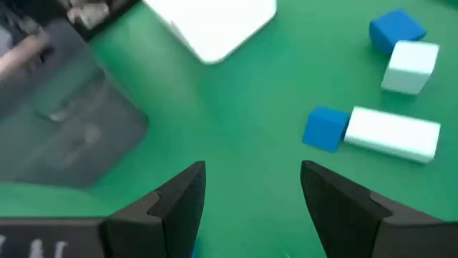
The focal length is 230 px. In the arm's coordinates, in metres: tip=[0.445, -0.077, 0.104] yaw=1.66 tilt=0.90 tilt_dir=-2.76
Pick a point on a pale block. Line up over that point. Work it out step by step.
Pale block: pixel (409, 66)
Going straight down, the gripper lands at: (284, 207)
Gap right in the image ~ 0.113 m
Gap up in the image ~ 0.097 m
Image right, in the arm's axes = (cos(yaw), sin(yaw)) = (cos(1.66), sin(1.66)) = (-0.089, 0.996)
Image up, in the arm's axes = (-sin(yaw), cos(yaw)) = (-0.996, -0.089)
Move = gap right * image right + gap up * image up = 0.113 * (-0.089, 0.996) + 0.097 * (-0.996, -0.089) = (-0.107, 0.104) m
Goal = tip + move = (0.445, -0.077) + (-0.107, 0.104) = (0.338, 0.027) m
Length of the move = sqrt((-0.107)**2 + 0.104**2) = 0.149 m
Lined up before moving (within 0.02 m)? 0.149 >= 0.02, so no
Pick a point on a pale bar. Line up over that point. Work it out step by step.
Pale bar: pixel (393, 134)
Going straight down, the gripper lands at: (284, 207)
Gap right in the image ~ 0.090 m
Gap up in the image ~ 0.046 m
Image right, in the arm's axes = (cos(yaw), sin(yaw)) = (cos(1.66), sin(1.66)) = (-0.089, 0.996)
Image up, in the arm's axes = (-sin(yaw), cos(yaw)) = (-0.996, -0.089)
Move = gap right * image right + gap up * image up = 0.090 * (-0.089, 0.996) + 0.046 * (-0.996, -0.089) = (-0.054, 0.086) m
Goal = tip + move = (0.445, -0.077) + (-0.054, 0.086) = (0.391, 0.009) m
Length of the move = sqrt((-0.054)**2 + 0.086**2) = 0.102 m
Lined up before moving (within 0.02 m)? 0.102 >= 0.02, so no
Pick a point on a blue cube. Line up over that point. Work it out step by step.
Blue cube: pixel (325, 129)
Going straight down, the gripper lands at: (284, 207)
Gap right in the image ~ 0.043 m
Gap up in the image ~ 0.059 m
Image right, in the arm's axes = (cos(yaw), sin(yaw)) = (cos(1.66), sin(1.66)) = (-0.089, 0.996)
Image up, in the arm's axes = (-sin(yaw), cos(yaw)) = (-0.996, -0.089)
Move = gap right * image right + gap up * image up = 0.043 * (-0.089, 0.996) + 0.059 * (-0.996, -0.089) = (-0.063, 0.038) m
Goal = tip + move = (0.445, -0.077) + (-0.063, 0.038) = (0.382, -0.039) m
Length of the move = sqrt((-0.063)**2 + 0.038**2) = 0.074 m
Lined up before moving (within 0.02 m)? 0.074 >= 0.02, so no
